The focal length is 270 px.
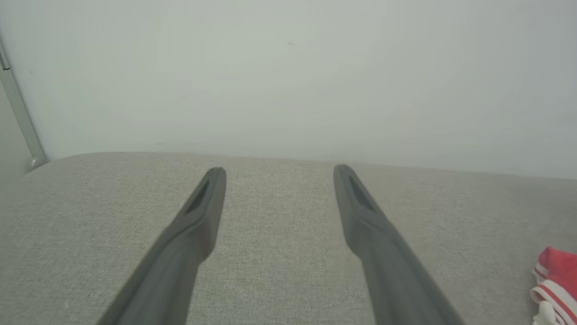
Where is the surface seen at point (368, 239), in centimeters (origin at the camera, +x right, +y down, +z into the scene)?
(2.2, 2.1, 7.4)

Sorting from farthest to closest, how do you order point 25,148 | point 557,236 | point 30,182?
point 25,148 > point 30,182 > point 557,236

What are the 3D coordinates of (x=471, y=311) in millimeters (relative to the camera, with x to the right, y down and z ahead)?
(151, 124, 221)

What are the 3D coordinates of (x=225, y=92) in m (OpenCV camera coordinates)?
(-0.125, -0.139, 0.542)

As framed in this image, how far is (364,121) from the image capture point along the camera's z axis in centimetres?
56.9

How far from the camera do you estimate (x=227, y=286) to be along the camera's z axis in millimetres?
230

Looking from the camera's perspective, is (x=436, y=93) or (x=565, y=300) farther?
(x=436, y=93)

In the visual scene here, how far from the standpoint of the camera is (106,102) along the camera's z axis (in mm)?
554

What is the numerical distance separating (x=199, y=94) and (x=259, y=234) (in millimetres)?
367

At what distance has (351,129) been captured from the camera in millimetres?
578

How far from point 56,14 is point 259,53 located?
37.1 cm

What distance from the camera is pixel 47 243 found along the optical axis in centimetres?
26.0

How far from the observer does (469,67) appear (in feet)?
1.687

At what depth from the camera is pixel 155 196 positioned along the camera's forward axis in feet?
1.074

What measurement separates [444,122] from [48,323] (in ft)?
2.174

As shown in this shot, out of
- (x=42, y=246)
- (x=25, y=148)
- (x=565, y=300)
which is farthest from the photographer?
(x=25, y=148)

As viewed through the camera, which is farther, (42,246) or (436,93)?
(436,93)

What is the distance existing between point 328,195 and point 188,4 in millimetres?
405

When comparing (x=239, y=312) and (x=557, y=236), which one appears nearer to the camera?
(x=239, y=312)

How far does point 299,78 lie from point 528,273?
438 millimetres

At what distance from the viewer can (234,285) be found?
9.07 inches

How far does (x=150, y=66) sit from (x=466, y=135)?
669 mm

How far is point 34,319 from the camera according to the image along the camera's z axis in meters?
0.197
